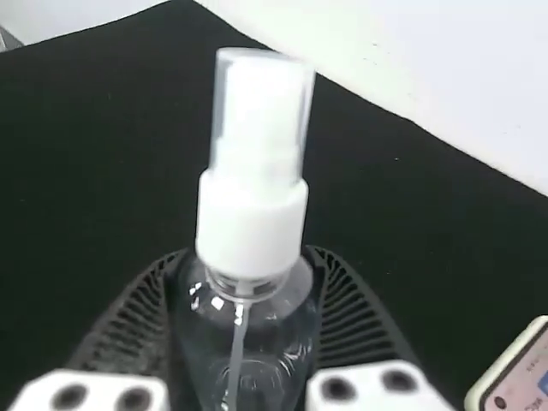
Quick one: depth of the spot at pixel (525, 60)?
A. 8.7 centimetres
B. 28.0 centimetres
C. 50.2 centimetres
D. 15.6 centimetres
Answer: B.
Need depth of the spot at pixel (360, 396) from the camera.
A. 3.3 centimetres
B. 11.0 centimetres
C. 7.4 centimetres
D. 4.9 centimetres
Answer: C.
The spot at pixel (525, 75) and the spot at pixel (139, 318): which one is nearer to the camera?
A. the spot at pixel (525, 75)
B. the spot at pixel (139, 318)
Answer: B.
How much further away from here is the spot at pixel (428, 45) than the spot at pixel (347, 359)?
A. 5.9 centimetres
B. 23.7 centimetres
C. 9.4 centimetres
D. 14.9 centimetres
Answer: B.
